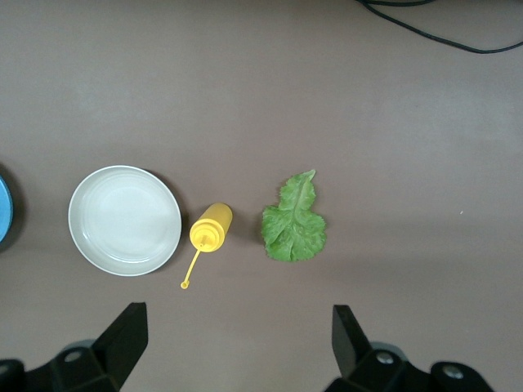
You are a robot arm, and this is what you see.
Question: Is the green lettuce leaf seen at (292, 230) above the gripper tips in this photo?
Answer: Yes

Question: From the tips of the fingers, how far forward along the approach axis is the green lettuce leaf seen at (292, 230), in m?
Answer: Around 0.392 m

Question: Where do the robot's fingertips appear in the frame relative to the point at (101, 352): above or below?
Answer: Above

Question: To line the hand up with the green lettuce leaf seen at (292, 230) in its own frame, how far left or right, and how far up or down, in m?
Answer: Right 0.066 m, down 0.045 m

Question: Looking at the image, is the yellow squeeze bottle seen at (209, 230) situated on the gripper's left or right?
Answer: Left

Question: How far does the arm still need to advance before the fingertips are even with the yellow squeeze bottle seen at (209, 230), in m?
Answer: Around 0.259 m

